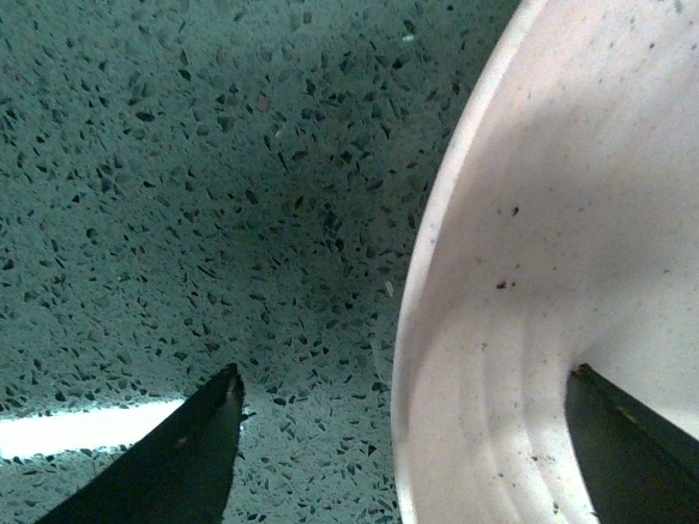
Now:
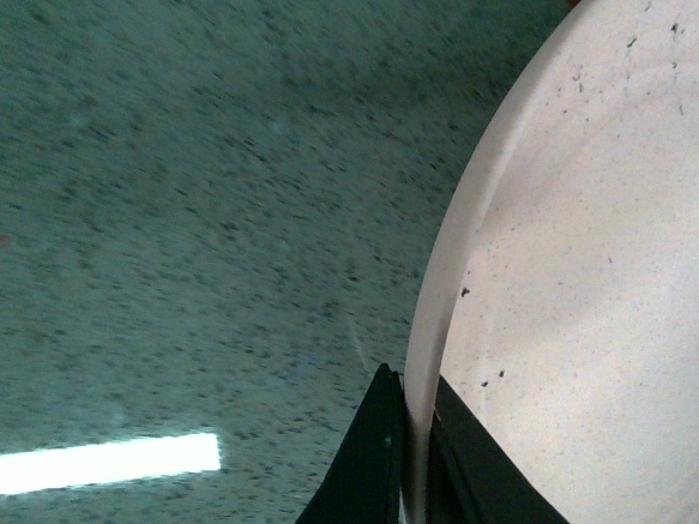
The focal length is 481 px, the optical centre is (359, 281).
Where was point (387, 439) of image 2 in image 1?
on the gripper
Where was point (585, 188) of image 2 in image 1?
out of view
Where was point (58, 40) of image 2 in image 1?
out of view
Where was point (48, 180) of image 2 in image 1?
out of view
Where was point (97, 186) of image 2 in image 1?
out of view
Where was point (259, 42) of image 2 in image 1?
out of view
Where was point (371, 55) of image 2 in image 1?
out of view
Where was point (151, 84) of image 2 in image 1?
out of view
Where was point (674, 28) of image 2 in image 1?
out of view
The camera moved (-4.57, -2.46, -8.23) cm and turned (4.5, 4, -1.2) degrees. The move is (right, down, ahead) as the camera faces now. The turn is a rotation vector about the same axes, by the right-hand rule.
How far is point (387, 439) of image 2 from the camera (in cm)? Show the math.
In image 1: it moves with the camera, so can't triangulate
Estimated depth ≈ 7.4 cm
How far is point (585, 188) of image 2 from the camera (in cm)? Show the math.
In image 1: out of view, so can't triangulate
Estimated depth ≈ 11.6 cm
